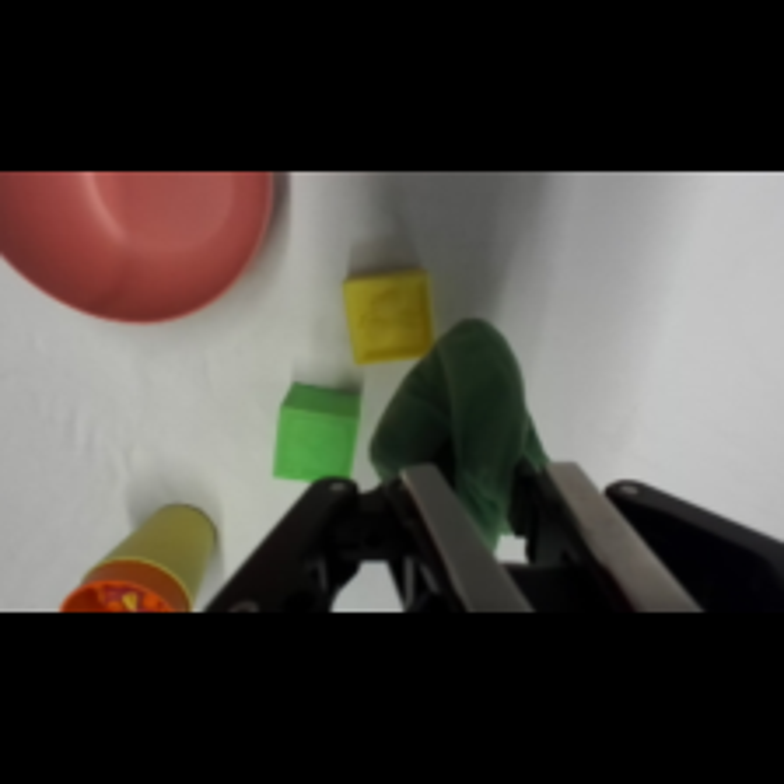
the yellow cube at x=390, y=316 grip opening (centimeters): 5.3
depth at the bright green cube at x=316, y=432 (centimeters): 30.1
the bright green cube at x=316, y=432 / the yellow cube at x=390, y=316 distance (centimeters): 9.7
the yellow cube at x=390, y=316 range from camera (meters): 0.277
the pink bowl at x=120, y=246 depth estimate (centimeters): 29.7
